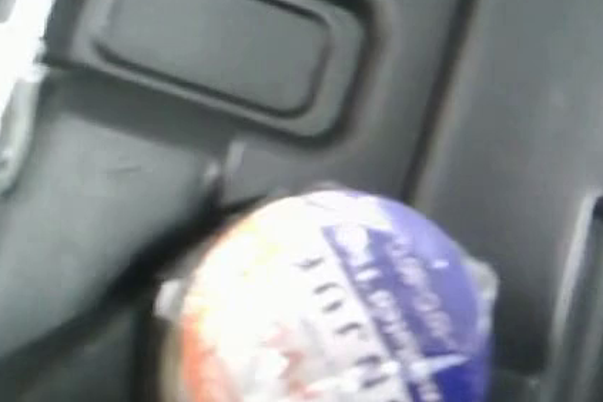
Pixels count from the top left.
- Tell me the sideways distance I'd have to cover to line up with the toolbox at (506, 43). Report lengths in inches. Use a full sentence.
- Compared with the fingertips, the toolbox at (506, 43) sits off to the side by 0.7 inches to the right.
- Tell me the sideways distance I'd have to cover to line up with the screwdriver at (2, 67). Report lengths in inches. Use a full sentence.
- Compared with the fingertips, the screwdriver at (2, 67) sits off to the side by 2.7 inches to the left.
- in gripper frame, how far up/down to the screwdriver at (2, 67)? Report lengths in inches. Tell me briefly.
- Move 1.9 inches up.
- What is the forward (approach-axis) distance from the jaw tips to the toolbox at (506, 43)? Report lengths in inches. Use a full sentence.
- The axial distance from the jaws to the toolbox at (506, 43) is 1.4 inches.
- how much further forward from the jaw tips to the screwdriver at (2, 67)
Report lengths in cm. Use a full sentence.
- Along the tool axis, the screwdriver at (2, 67) sits beyond the tool tip by 1.9 centimeters.
